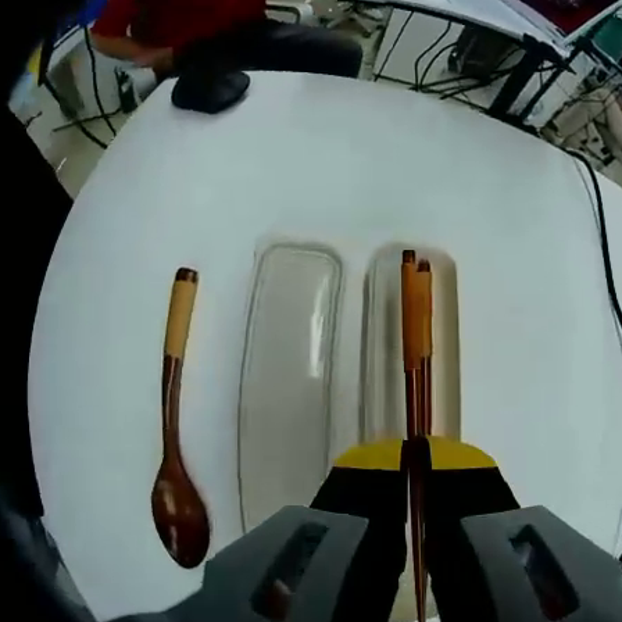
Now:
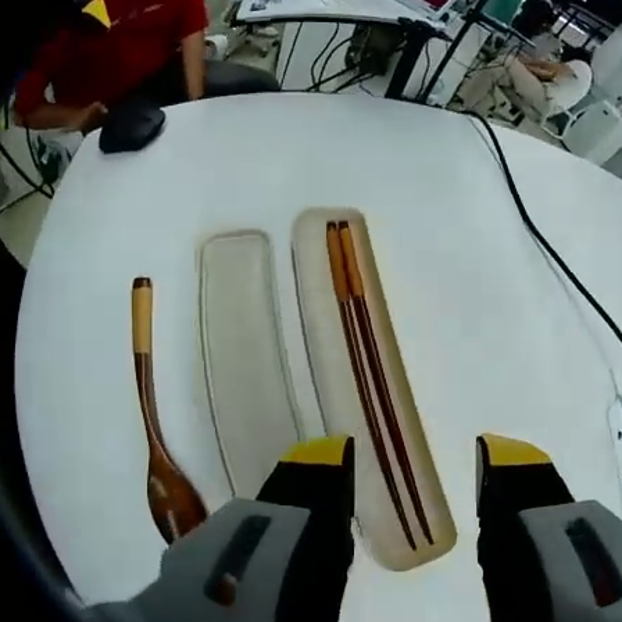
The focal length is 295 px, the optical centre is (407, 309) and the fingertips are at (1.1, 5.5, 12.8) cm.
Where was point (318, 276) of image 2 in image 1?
[388, 324]
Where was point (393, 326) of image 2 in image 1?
[461, 402]
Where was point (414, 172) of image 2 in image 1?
[511, 215]
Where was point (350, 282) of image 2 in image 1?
[419, 336]
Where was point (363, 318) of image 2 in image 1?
[424, 382]
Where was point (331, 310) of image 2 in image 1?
[395, 367]
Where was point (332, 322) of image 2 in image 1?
[393, 382]
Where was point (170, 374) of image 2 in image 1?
[199, 388]
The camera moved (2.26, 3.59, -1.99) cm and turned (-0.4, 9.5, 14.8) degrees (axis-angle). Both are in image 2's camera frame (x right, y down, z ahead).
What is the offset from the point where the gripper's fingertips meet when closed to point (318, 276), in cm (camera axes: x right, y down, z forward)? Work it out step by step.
Same point in image 1: (388, 324)
Lens distortion: small
With the camera's turn undone = (388, 324) rotated by (0.4, -9.5, -14.8) degrees = (343, 333)
Parallax in y = 333 - 276 = 57 px
Pixels from centre = 333 - 309 = 24 px
Depth = (focal length × move down - pixels from centre × move ahead) / parallax = (295 × 3.59 - 24 × (-1.99)) / 57 = (1059.05 - (-47.76)) / 57 = 1106.81 / 57 = 19.4 cm
Right of the camera ≈ -6.1 cm
Down from the camera ≈ -2.2 cm
Offset = (right, down, depth) - fingertips = (-6.1, -2.2, 19.4) - (1.1, 5.5, 12.8) = (-7.2, -7.7, 6.6) cm
Would closing now pinch that exact spot? no
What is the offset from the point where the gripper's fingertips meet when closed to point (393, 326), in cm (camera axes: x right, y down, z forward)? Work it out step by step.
Same point in image 1: (461, 402)
Lens distortion: small
With the camera's turn undone = (461, 402) rotated by (0.4, -9.5, -14.8) degrees = (433, 387)
Parallax in y = 387 - 326 = 61 px
Pixels from centre = 387 - 309 = 78 px
Depth = (focal length × move down - pixels from centre × move ahead) / parallax = (295 × 3.59 - 78 × (-1.99)) / 61 = (1059.05 - (-155.22)) / 61 = 1214.27 / 61 = 19.9 cm
Right of the camera = (x - centre x) × depth / focal length = (393 - 407) × 19.9 / 295 = -0.9 cm
Down from the camera = (y - centre y) × depth / focal length = (326 - 309) × 19.9 / 295 = 1.1 cm
Offset = (right, down, depth) - fingertips = (-0.9, 1.1, 19.9) - (1.1, 5.5, 12.8) = (-2.0, -4.4, 7.1) cm
Would closing now pinch that exact spot? no
